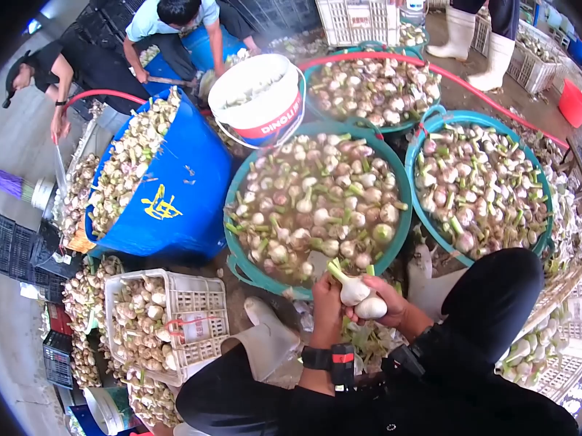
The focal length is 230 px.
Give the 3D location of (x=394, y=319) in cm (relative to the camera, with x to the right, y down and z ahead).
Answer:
(17.2, 16.7, 31.7)

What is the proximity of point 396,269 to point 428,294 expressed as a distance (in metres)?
0.21

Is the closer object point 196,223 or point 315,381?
point 315,381

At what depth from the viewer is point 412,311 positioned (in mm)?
307

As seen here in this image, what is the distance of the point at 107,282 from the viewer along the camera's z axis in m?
0.72

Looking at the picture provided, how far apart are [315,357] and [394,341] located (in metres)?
0.31

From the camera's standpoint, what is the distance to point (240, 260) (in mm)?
622

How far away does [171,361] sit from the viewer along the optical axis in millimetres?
470

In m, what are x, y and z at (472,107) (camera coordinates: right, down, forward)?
(0.804, -0.524, 0.668)

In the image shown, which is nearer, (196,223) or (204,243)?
(196,223)

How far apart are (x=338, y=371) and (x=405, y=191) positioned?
44.9 cm

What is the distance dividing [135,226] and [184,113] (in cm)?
36.0

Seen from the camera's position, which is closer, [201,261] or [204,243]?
[204,243]

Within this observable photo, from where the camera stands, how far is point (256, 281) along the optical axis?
0.59 meters

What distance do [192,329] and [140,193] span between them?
43.1cm

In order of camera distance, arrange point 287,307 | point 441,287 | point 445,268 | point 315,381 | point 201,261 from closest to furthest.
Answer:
point 315,381, point 441,287, point 445,268, point 287,307, point 201,261

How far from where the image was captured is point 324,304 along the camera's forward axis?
0.35 metres

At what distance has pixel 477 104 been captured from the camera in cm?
67.5

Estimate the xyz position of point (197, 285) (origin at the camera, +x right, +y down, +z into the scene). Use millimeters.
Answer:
(-313, 219, 676)

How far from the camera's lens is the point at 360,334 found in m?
0.53

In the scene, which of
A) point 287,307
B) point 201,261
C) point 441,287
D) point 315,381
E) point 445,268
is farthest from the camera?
point 201,261

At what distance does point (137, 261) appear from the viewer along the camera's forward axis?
91.6 cm

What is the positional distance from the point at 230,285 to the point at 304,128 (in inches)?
24.53
